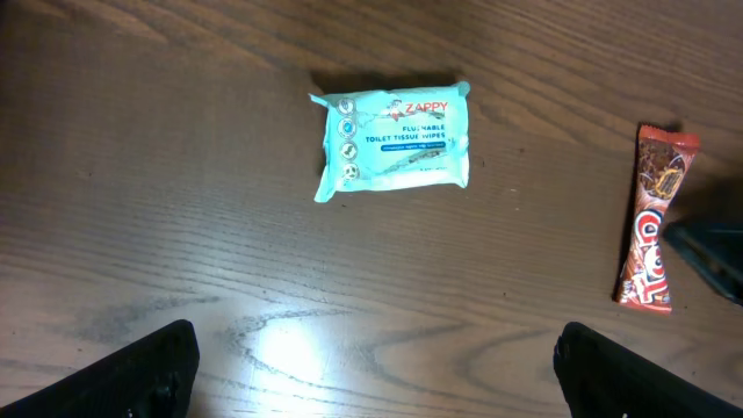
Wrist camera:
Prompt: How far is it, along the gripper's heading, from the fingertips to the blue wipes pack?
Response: 19.7 cm.

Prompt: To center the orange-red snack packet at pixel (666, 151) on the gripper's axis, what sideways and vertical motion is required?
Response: Right: 28.6 cm; down: 3.7 cm.

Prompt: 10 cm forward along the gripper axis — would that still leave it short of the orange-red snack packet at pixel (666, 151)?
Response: Yes.

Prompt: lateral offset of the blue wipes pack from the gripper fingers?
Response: Right: 1.7 cm.

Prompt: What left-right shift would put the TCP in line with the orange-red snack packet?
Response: Right: 28.6 cm.

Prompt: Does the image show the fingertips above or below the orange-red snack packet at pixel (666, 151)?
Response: Below.

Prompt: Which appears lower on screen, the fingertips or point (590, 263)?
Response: The fingertips.

